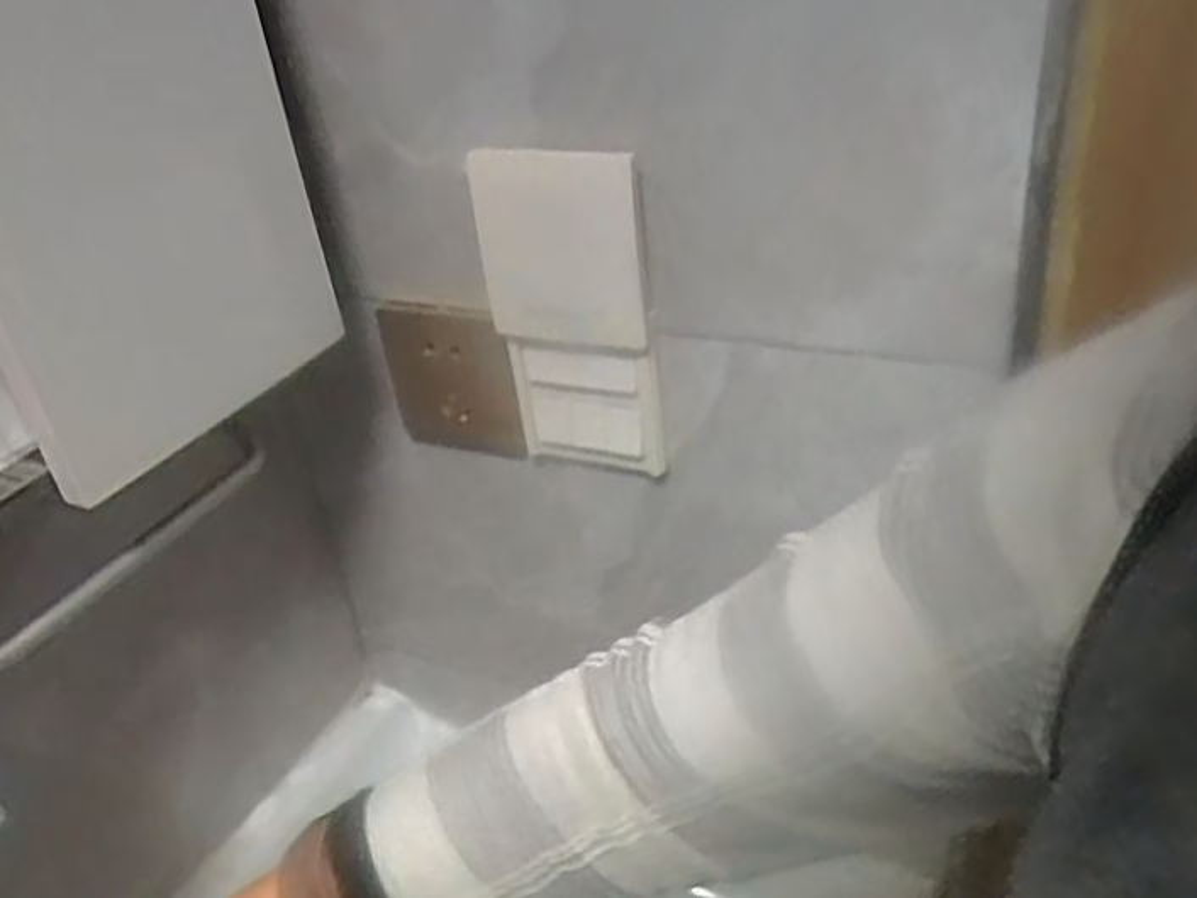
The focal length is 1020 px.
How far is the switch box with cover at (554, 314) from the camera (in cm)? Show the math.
Edge pixels: (549, 151), (581, 463)
True size ≈ 15.6 cm
Apparent size = sqrt((581 - 549)^2 + (463 - 151)^2) = 314 px
Distance from the camera = focal length * true size / apparent size = 1020 * 15.6 / 314 = 50.7 cm
